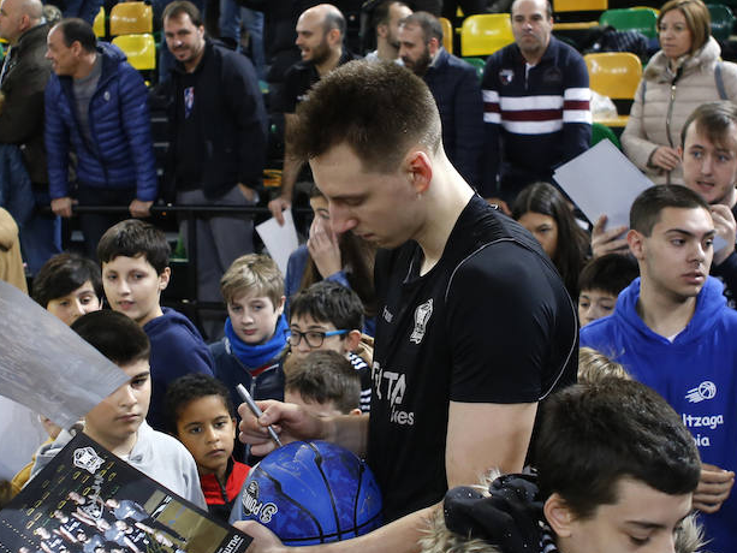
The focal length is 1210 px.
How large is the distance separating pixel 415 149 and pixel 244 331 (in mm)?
2568

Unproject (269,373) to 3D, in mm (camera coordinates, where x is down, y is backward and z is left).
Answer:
(346, -4338, 354)

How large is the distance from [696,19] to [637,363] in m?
2.62

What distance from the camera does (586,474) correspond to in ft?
6.03

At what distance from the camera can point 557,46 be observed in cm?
592

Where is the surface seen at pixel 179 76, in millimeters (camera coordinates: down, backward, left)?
(-1114, -6698, 1052)

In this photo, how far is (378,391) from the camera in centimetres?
218

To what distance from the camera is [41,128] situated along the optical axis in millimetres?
7074

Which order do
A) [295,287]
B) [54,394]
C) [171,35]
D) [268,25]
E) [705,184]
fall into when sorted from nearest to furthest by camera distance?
1. [54,394]
2. [705,184]
3. [295,287]
4. [171,35]
5. [268,25]

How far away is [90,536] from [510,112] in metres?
4.43

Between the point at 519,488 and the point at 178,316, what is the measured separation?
2658 mm

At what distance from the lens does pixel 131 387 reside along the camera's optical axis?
10.1 ft

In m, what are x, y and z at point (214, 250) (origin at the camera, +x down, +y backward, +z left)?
(-0.13, -6.23, 0.80)

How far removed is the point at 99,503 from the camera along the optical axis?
1.88m

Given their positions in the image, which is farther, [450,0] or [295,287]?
[450,0]

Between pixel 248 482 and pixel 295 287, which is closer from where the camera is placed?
pixel 248 482

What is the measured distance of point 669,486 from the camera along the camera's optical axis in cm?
183

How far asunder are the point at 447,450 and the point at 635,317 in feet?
4.84

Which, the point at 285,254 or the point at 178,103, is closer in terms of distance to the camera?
the point at 285,254

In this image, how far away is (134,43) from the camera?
31.8 feet

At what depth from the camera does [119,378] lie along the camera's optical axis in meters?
1.77

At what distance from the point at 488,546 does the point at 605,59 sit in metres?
6.68

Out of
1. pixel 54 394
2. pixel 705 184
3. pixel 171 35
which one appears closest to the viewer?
pixel 54 394
